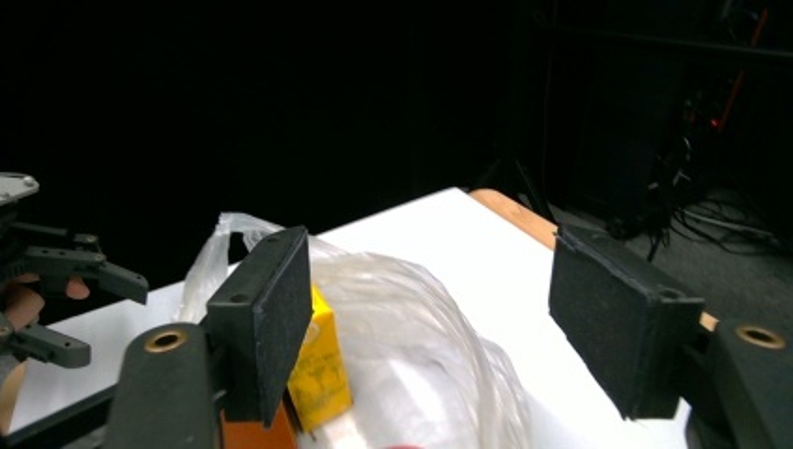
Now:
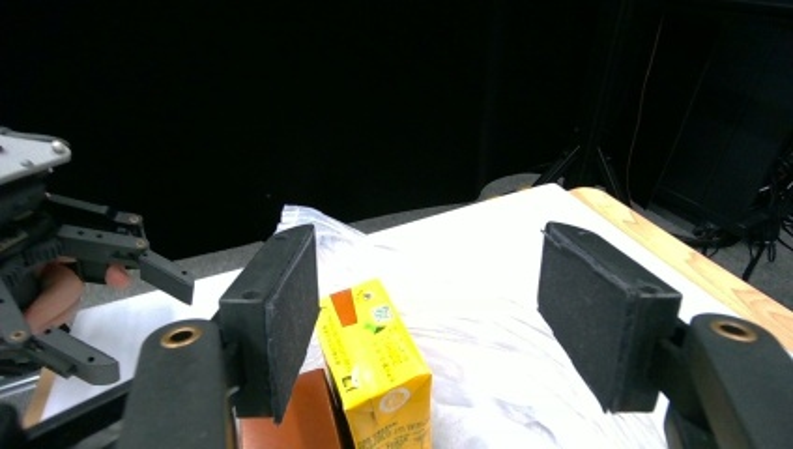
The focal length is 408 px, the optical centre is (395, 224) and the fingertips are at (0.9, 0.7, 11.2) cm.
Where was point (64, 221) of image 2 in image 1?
[29, 243]
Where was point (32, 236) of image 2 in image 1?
[4, 256]
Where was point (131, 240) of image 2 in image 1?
[90, 255]
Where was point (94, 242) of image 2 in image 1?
[57, 258]
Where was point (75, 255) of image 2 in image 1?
[39, 272]
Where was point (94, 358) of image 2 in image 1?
[70, 343]
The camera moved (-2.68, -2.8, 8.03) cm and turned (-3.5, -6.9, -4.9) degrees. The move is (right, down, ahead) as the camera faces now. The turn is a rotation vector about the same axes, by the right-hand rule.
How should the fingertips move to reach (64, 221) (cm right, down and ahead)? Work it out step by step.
Same point in image 1: (29, 243)
Lens distortion: small
With the camera's turn undone = (29, 243) rotated by (3.5, 6.9, 4.9) degrees = (110, 191)
Parallax in x = 110 - 64 = 46 px
Pixels from centre = 110 - 395 = -285 px
Depth = (focal length × move right - pixels from centre × move ahead) / parallax = (408 × (-2.68) - (-285) × 8.03) / 46 = (-1093.44 - (-2288.55)) / 46 = 1195.11 / 46 = 26.0 cm
Right of the camera ≈ -21.3 cm
Down from the camera ≈ -0.2 cm
From the fingertips = (right, down, depth) - fingertips = (-21.3, -0.2, 26.0) - (0.9, 0.7, 11.2) = (-22.2, -0.9, 14.8) cm
Between the fingers? no
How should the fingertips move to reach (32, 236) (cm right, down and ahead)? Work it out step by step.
Same point in image 1: (4, 256)
Lens distortion: small
With the camera's turn undone = (4, 256) rotated by (3.5, 6.9, 4.9) degrees = (89, 201)
Parallax in x = 89 - 32 = 57 px
Pixels from centre = 89 - 395 = -306 px
Depth = (focal length × move right - pixels from centre × move ahead) / parallax = (408 × (-2.68) - (-306) × 8.03) / 57 = (-1093.44 - (-2457.18)) / 57 = 1363.74 / 57 = 23.9 cm
Right of the camera ≈ -21.5 cm
Down from the camera ≈ 0.7 cm
From the fingertips = (right, down, depth) - fingertips = (-21.5, 0.7, 23.9) - (0.9, 0.7, 11.2) = (-22.4, 0.0, 12.7) cm
Between the fingers? no
